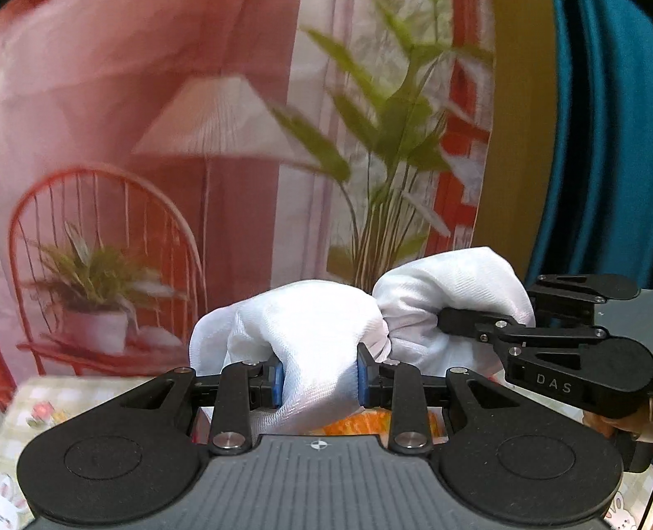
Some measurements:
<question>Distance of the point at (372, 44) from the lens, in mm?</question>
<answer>384 mm</answer>
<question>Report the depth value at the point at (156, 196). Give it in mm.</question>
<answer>396 mm</answer>
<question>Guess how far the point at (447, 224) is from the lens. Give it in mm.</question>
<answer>532 mm</answer>
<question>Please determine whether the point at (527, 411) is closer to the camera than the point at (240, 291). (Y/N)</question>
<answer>Y</answer>
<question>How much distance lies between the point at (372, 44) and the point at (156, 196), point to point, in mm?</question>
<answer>398 mm</answer>
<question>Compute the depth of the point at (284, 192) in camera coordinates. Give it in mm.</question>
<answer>444 mm</answer>
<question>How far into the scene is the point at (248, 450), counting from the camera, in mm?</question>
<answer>57 mm</answer>
